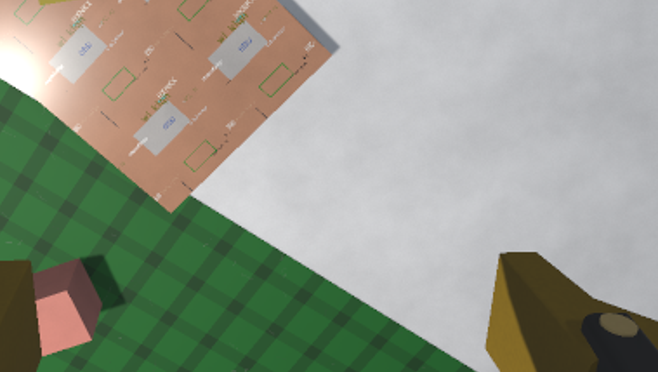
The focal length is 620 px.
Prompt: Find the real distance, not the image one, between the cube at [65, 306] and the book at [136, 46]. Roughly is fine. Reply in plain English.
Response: Around 170mm.

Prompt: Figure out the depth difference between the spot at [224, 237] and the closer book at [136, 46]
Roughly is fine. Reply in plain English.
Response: 73mm, approximately.

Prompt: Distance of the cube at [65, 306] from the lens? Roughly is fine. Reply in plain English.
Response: Estimated at 378mm.

